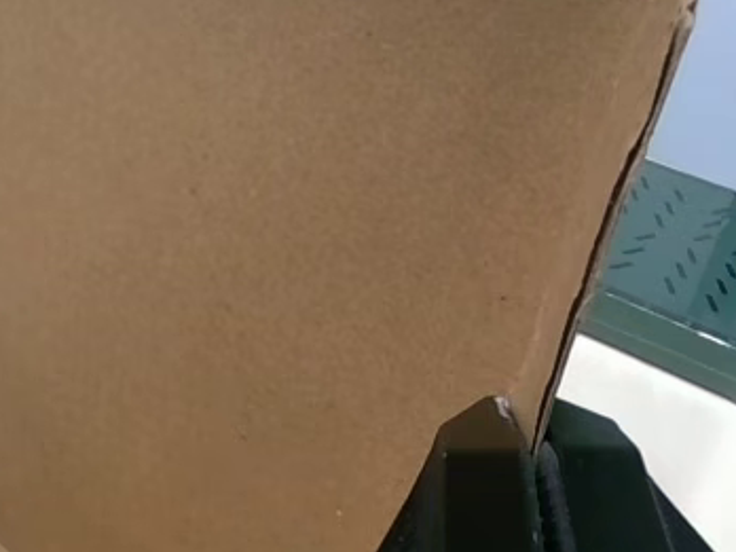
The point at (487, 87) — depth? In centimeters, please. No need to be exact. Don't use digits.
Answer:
ten centimetres
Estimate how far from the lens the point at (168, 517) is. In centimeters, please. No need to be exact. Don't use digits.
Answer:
seventeen centimetres
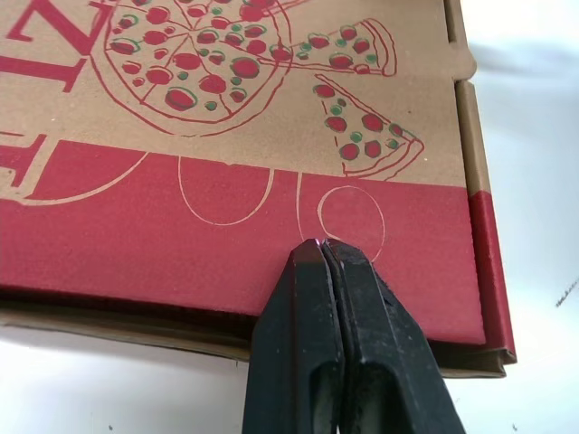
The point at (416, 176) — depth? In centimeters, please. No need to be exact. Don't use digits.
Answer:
eleven centimetres
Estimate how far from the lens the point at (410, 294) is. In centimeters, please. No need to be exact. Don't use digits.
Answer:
nine centimetres
